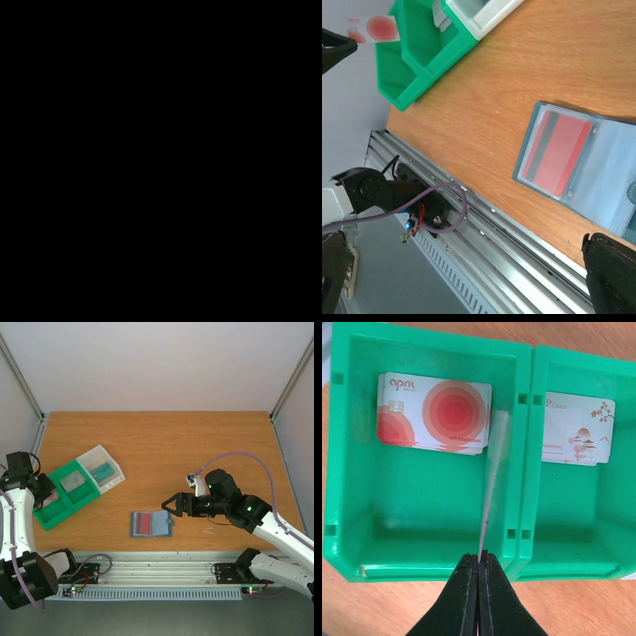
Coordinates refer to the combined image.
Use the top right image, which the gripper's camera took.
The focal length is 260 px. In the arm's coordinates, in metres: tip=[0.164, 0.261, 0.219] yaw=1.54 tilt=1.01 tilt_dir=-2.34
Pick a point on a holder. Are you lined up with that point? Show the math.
Holder: at (621, 180)
Going straight down, the gripper lands at: (632, 218)
Offset right in the picture ≈ -0.005 m
Offset up in the picture ≈ 0.032 m
Picture right, in the arm's axes = (cos(yaw), sin(yaw)) = (cos(1.54), sin(1.54)) = (0.031, 1.000)
Picture up, in the arm's axes = (-sin(yaw), cos(yaw)) = (-1.000, 0.031)
Move = offset right * picture right + offset up * picture up = -0.005 * (0.031, 1.000) + 0.032 * (-1.000, 0.031) = (-0.032, -0.004) m
Goal = tip + move = (0.164, 0.261) + (-0.032, -0.004) = (0.132, 0.257) m
Length of the move = sqrt((-0.032)^2 + (-0.004)^2) = 0.032 m
Lined up (within 0.02 m)? 0.032 >= 0.02, so no
